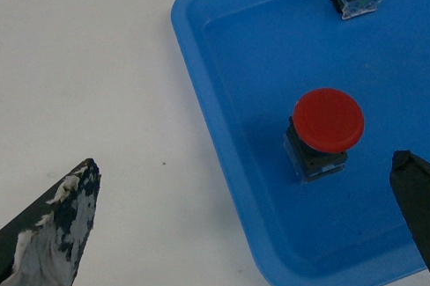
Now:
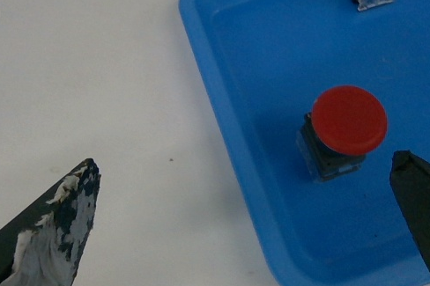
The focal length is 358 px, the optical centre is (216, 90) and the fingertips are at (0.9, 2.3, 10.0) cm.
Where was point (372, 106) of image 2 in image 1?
[349, 107]
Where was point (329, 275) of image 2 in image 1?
[315, 271]
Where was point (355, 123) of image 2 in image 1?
[334, 122]
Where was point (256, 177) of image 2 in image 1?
[245, 178]
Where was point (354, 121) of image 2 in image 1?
[334, 120]
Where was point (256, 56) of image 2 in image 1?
[245, 64]
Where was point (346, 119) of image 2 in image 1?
[326, 119]
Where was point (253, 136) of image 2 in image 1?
[242, 140]
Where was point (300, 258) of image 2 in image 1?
[286, 255]
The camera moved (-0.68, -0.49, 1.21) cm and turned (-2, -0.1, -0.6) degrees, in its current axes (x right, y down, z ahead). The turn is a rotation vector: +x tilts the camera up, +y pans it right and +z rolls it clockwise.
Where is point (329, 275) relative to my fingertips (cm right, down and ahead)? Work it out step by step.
In image 1: (315, 271)
Lens distortion: small
Corrected for the turn = (315, 271) rotated by (2, 0.1, 0.6) degrees = (312, 257)
Disparity in y = 257 - 275 = -18 px
Pixels from centre = 257 - 90 = 167 px
Depth = (focal length * move down - pixels from centre * move ahead) / disparity = (358 * (-0.49) - 167 * 1.21) / (-18) = (-175.42 - 202.07) / (-18) = -377.49 / (-18) = 21.0 cm
Right of the camera = (x - centre x) * depth / focal length = (329 - 216) * 21.0 / 358 = 6.6 cm
Down from the camera = (y - centre y) * depth / focal length = (275 - 90) * 21.0 / 358 = 10.9 cm
Offset = (right, down, depth) - fingertips = (6.6, 10.9, 21.0) - (0.9, 2.3, 10.0) = (5.7, 8.6, 11.0) cm
Is that point where the fingertips would close? no
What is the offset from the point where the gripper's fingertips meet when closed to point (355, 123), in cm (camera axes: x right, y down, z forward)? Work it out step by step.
In image 1: (334, 122)
Lens distortion: small
Corrected for the turn = (334, 122) rotated by (2, 0.1, 0.6) degrees = (334, 111)
Disparity in x = 334 - 355 = -21 px
Pixels from centre = 334 - 216 = 118 px
Depth = (focal length * move right - pixels from centre * move ahead) / disparity = (358 * (-0.68) - 118 * 1.21) / (-21) = (-243.44 - 142.78) / (-21) = -386.22 / (-21) = 18.4 cm
Right of the camera = (x - centre x) * depth / focal length = (355 - 216) * 18.4 / 358 = 7.1 cm
Down from the camera = (y - centre y) * depth / focal length = (123 - 90) * 18.4 / 358 = 1.7 cm
Offset = (right, down, depth) - fingertips = (7.1, 1.7, 18.4) - (0.9, 2.3, 10.0) = (6.2, -0.6, 8.4) cm
Is that point where the fingertips would close? no
